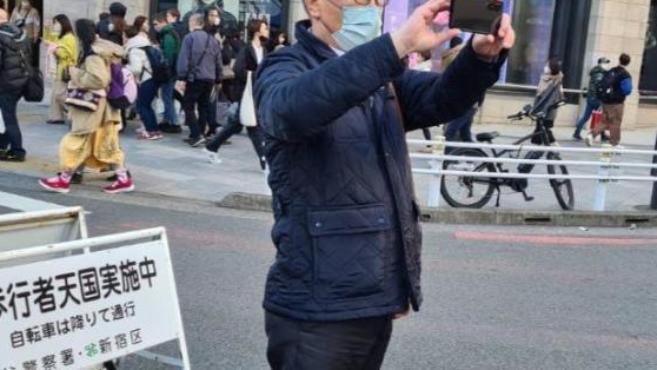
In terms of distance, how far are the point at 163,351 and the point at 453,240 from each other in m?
4.32

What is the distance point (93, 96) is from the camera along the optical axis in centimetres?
955

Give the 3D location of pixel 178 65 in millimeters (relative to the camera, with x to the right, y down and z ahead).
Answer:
(-2245, -1790, 13362)

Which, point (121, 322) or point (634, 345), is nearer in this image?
point (121, 322)

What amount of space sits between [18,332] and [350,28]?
7.04ft

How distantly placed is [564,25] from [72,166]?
14.6 metres

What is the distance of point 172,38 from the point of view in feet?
49.0

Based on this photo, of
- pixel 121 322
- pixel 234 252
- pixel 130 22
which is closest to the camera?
pixel 121 322

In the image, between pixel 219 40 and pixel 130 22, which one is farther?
pixel 130 22

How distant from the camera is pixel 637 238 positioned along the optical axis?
9.67m

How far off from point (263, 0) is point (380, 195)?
1696 centimetres

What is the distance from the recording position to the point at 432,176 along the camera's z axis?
1025 centimetres

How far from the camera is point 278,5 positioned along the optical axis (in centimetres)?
1890

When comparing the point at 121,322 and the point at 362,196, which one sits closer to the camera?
the point at 362,196

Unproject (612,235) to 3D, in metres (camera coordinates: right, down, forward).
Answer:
(3.27, 0.57, 9.83)

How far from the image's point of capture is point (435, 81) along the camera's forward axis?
8.84 feet

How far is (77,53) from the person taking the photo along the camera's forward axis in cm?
1142

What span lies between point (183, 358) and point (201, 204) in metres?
5.73

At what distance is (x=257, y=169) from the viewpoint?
12370mm

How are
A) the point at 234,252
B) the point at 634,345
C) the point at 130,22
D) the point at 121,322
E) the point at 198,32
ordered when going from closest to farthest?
the point at 121,322
the point at 634,345
the point at 234,252
the point at 198,32
the point at 130,22

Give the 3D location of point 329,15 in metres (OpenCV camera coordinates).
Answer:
(0.00, -0.47, 2.45)

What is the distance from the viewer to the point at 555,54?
21164mm

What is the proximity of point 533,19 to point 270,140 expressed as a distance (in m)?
19.6
